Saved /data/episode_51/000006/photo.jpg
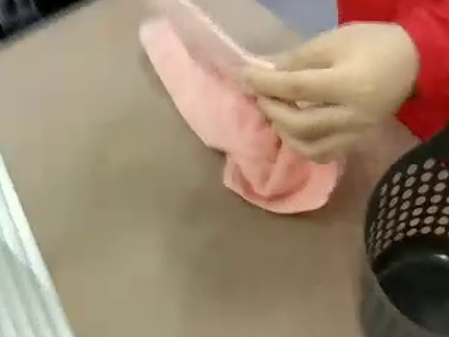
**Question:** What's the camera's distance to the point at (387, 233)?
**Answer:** About 607 mm

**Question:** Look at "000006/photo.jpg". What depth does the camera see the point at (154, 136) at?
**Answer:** About 836 mm

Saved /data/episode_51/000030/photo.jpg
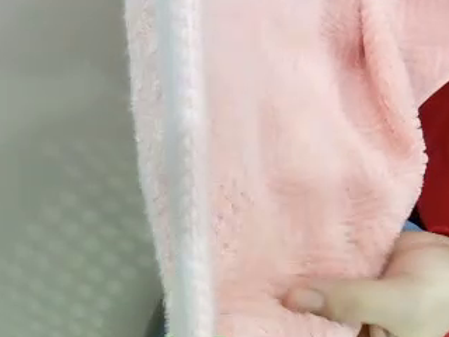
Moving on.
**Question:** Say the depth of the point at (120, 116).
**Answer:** About 460 mm

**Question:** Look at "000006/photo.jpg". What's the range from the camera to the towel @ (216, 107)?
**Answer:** About 792 mm

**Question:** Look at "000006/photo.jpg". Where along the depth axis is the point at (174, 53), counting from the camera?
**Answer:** About 910 mm

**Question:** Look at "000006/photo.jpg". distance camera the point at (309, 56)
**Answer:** About 409 mm

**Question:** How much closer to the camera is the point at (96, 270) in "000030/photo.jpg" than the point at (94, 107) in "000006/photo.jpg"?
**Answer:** 423 mm

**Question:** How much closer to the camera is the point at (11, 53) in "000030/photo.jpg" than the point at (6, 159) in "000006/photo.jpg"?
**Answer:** 427 mm

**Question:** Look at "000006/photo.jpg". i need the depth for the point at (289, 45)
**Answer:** About 941 mm

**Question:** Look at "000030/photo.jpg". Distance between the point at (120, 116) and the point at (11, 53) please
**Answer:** About 115 mm

